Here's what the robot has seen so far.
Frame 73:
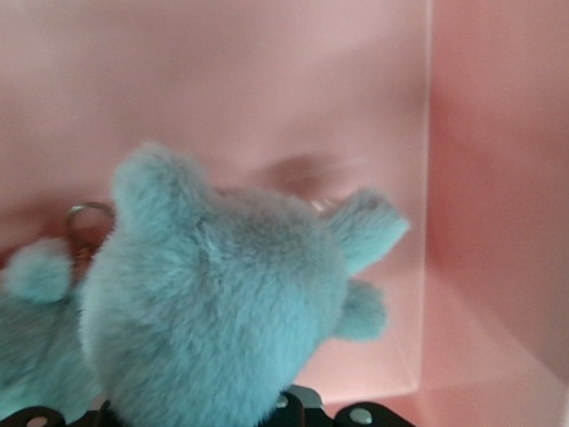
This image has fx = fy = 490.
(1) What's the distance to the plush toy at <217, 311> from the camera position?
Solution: It's about 111 mm away.
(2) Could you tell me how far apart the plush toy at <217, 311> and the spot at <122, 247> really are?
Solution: I'd say 28 mm.
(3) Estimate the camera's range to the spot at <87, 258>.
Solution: Somewhere near 190 mm.
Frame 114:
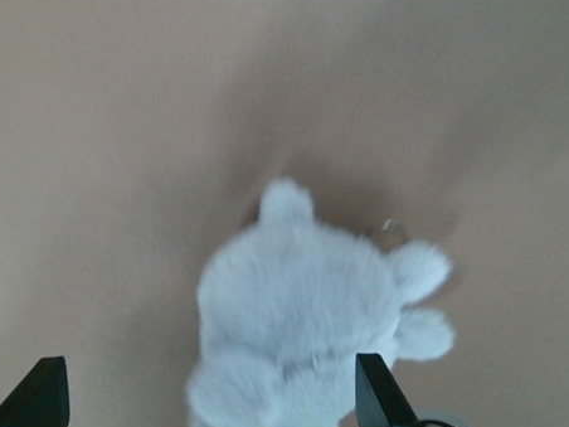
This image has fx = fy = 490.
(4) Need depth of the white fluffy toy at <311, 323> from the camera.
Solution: It's roughly 198 mm from the lens.
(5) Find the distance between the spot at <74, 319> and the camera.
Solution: Approximately 262 mm.
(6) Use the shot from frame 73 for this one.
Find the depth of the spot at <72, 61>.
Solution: Approximately 170 mm.
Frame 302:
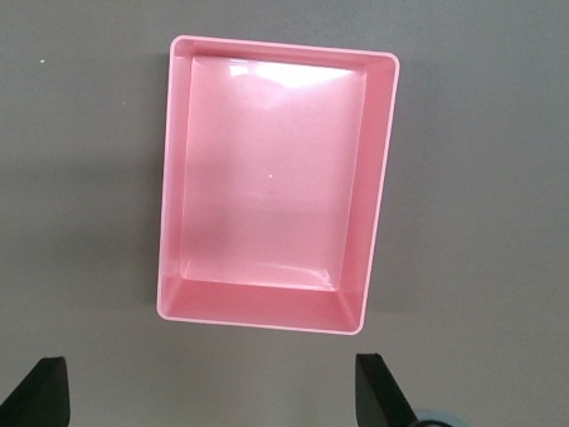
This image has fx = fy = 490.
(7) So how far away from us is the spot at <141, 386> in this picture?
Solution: 700 mm from the camera.
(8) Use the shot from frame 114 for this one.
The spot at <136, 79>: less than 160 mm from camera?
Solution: no
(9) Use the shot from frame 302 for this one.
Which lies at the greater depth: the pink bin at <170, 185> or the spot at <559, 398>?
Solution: I think the spot at <559, 398>.
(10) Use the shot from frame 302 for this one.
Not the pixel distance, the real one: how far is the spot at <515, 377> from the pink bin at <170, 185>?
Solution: About 554 mm.
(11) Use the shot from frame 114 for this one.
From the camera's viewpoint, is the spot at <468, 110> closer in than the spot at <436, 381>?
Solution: yes
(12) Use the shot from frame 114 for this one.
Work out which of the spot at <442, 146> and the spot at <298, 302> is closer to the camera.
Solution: The spot at <298, 302> is closer to the camera.
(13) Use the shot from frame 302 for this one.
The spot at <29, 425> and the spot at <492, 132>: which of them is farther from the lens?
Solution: The spot at <492, 132> sits farther back.
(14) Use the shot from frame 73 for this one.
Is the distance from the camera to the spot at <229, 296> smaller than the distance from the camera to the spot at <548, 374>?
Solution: yes
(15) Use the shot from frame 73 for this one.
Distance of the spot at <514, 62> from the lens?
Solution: Maybe 131 mm.
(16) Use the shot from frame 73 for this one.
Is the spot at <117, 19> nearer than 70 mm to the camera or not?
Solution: no
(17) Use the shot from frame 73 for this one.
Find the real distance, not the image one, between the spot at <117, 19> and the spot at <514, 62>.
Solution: About 127 mm, straight-line.
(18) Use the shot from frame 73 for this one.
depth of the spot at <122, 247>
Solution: Around 116 mm.
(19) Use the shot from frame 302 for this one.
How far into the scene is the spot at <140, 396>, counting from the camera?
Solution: Maybe 705 mm.
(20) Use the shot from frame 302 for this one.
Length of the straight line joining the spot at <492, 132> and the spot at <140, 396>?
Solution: My estimate is 602 mm.
